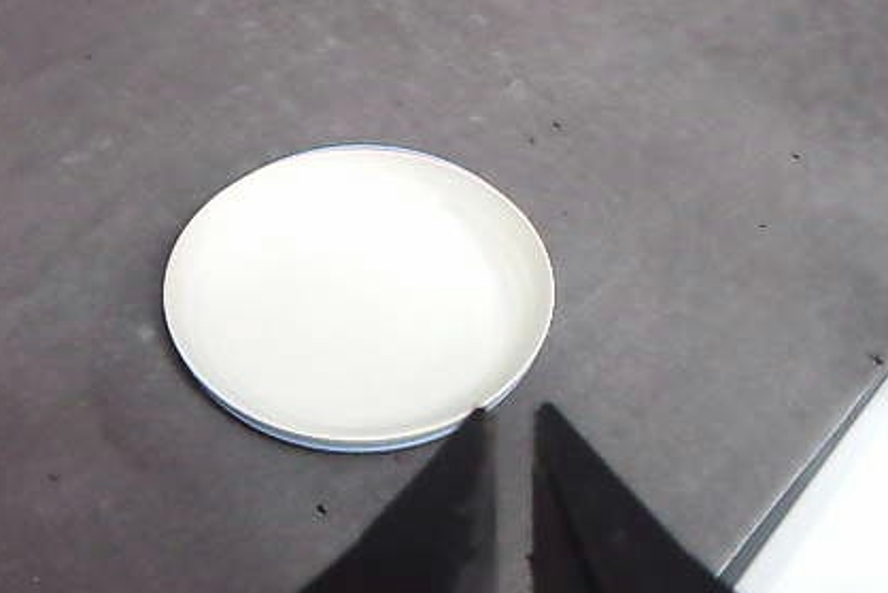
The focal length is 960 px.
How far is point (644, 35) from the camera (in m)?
0.730
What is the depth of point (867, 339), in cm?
56.8
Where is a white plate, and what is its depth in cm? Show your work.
Pixel: (360, 296)
Opposite edges: (207, 389), (511, 203)
Apparent span = √((511 − 207)² + (389 − 203)²) = 356 px
Physical span ≈ 20.3 cm
Depth = focal length × physical span ÷ apparent span = 960 × 20.3 ÷ 356 = 54.7 cm
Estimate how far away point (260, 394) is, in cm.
49.0
